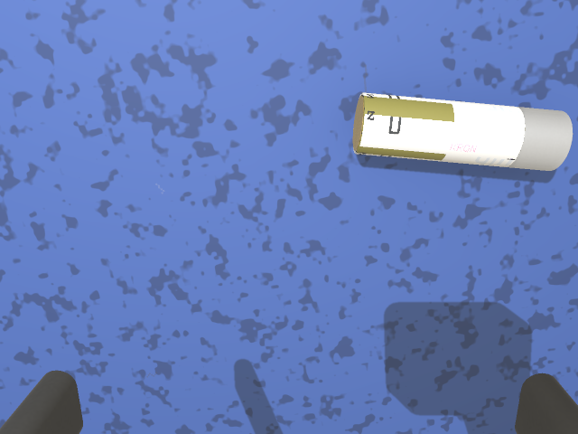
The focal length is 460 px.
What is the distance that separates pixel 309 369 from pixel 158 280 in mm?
76

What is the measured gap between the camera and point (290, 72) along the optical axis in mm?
167

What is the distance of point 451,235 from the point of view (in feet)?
0.609

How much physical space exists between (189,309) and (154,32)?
0.357 ft

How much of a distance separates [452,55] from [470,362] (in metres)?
0.128

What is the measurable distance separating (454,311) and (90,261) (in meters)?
0.152

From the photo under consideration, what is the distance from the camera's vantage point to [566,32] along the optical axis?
163mm

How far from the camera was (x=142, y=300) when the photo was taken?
194mm

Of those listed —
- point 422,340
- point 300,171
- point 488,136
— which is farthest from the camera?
point 422,340

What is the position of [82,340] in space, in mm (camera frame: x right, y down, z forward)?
(-89, 53, 200)

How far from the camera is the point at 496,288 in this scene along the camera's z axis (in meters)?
0.192

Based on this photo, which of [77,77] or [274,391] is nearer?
[77,77]

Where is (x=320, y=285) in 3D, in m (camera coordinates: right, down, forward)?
(0.013, 0.028, 0.192)

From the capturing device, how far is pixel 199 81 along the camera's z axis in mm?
168

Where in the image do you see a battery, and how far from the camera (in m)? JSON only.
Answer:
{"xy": [461, 132], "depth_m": 0.153}

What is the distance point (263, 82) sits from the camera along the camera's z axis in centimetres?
16.8

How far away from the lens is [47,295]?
0.635 feet

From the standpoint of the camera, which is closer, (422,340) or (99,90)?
(99,90)
